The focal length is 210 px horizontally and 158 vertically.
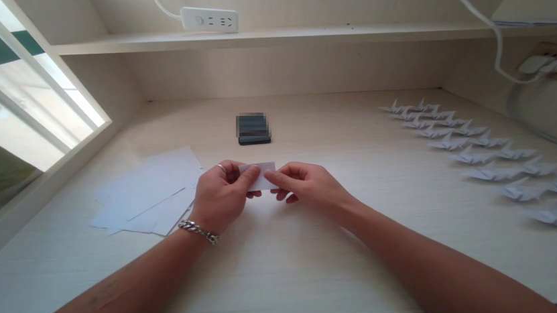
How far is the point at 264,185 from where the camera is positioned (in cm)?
29.4

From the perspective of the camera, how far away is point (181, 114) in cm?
56.6

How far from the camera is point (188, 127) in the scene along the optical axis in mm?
507

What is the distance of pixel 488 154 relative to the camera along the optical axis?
1.403ft

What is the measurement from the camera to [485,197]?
1.212ft

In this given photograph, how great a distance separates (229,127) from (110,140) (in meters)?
0.28

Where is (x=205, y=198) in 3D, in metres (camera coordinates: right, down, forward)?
(-0.088, 0.064, 0.246)

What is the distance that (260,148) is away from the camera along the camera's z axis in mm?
448

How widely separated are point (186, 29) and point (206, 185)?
443 mm

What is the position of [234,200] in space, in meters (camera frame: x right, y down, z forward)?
(-0.053, 0.066, 0.246)

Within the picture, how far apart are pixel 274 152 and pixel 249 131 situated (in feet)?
0.35

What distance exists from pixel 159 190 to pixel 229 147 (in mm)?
170

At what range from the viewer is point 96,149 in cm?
41.2

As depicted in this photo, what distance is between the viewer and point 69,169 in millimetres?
352

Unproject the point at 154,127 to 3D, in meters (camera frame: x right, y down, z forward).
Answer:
(-0.318, -0.100, 0.508)

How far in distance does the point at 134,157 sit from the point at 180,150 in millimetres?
91

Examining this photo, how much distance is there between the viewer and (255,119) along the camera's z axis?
1.750ft
